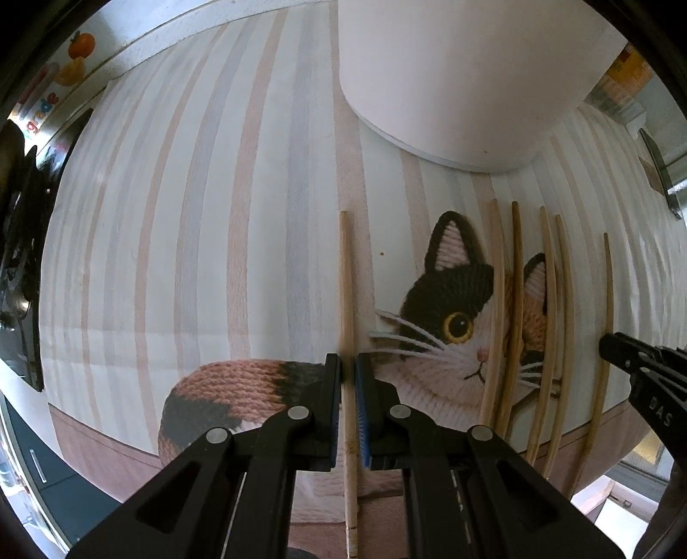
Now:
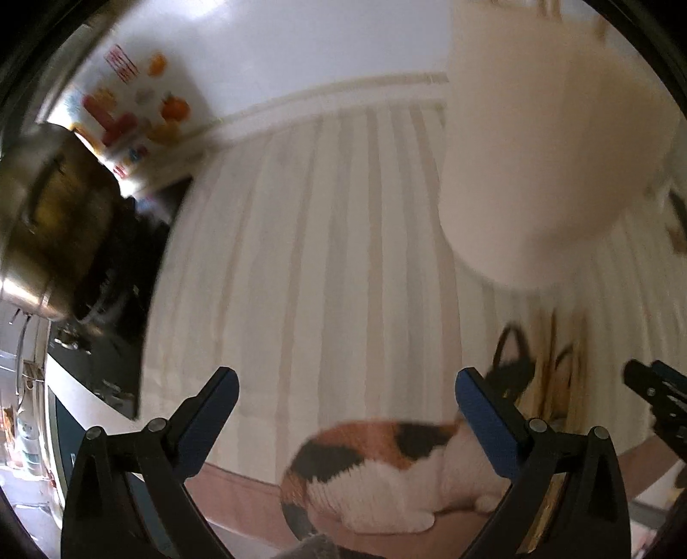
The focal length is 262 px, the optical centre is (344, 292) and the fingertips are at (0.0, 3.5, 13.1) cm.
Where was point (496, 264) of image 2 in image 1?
[409, 119]
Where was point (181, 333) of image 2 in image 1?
[62, 277]
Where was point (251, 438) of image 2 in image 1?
[121, 392]
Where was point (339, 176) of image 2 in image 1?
[228, 65]
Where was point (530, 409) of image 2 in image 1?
[490, 341]
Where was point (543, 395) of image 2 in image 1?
[509, 320]
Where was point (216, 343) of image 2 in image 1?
[84, 277]
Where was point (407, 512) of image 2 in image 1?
[317, 496]
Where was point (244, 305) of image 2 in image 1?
[109, 224]
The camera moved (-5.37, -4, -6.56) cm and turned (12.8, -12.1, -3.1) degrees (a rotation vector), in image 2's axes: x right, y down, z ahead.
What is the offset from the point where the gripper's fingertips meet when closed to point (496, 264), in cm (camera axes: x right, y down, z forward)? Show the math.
Same point in image 1: (409, 119)
Lens distortion: too large to triangulate
Estimated depth ≈ 17.5 cm
Right of the camera ≈ 11.5 cm
Down from the camera ≈ -2.2 cm
Offset = (right, down, depth) - fingertips = (11.5, -2.2, 17.5) - (0.0, 3.5, 13.1) = (11.5, -5.7, 4.4) cm
Would closing now pinch that exact spot? no
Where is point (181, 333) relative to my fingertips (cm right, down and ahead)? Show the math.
Same point in image 1: (62, 277)
Lens distortion: too large to triangulate
Estimated depth ≈ 26.4 cm
Right of the camera ≈ -19.2 cm
Down from the camera ≈ 4.8 cm
Offset = (right, down, depth) - fingertips = (-19.2, 4.8, 26.4) - (0.0, 3.5, 13.1) = (-19.2, 1.3, 13.3) cm
Would closing now pinch that exact spot? no
